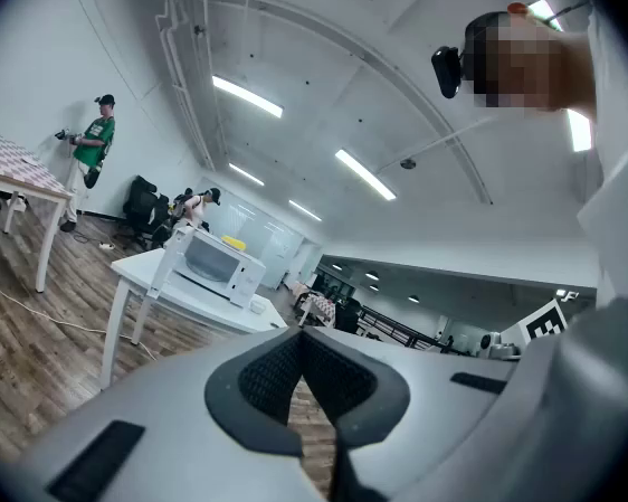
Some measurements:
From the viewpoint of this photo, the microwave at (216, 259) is 0.98 m away.
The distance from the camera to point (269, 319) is 0.92 m.
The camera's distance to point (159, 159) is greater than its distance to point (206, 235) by 2.00 m.
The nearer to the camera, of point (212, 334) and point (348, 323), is point (212, 334).
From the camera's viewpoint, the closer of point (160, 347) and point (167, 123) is point (160, 347).
